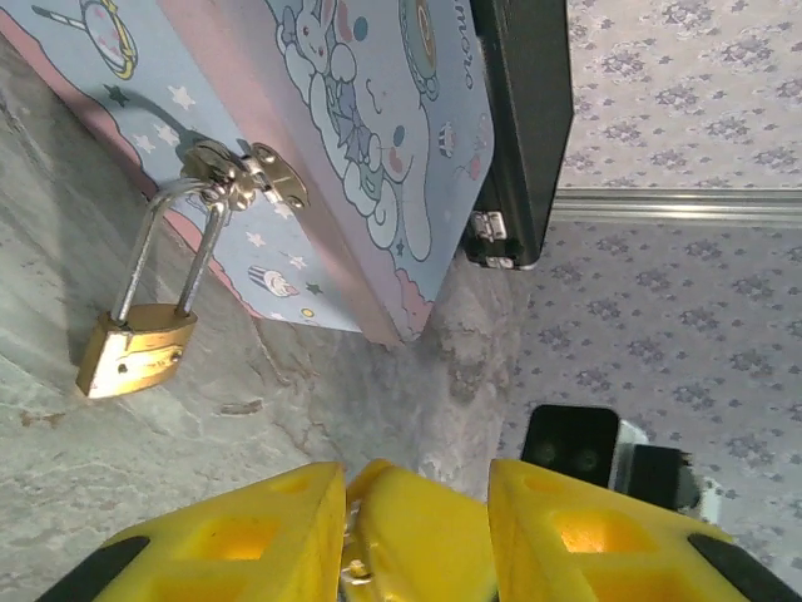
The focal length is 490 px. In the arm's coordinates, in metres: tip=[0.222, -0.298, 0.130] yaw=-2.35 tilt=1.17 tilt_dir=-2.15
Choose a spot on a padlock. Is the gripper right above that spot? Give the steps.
Padlock: at (138, 344)
Where the gripper would land: (42, 382)
Offset right in the picture ≈ 0.016 m
Offset up in the picture ≈ 0.009 m
Picture right, in the arm's axes = (cos(yaw), sin(yaw)) = (cos(-2.35), sin(-2.35)) = (-0.703, -0.711)
Picture up, in the arm's axes = (-sin(yaw), cos(yaw)) = (0.711, -0.703)
Move = offset right × picture right + offset up × picture up = 0.016 × (-0.703, -0.711) + 0.009 × (0.711, -0.703) = (-0.005, -0.018) m
Target = tip + move = (0.222, -0.298) + (-0.005, -0.018) = (0.217, -0.316) m
Distance to move = √((-0.005)² + (-0.018)²) = 0.019 m
Lined up (within 0.02 m)? 0.019 < 0.02, so yes
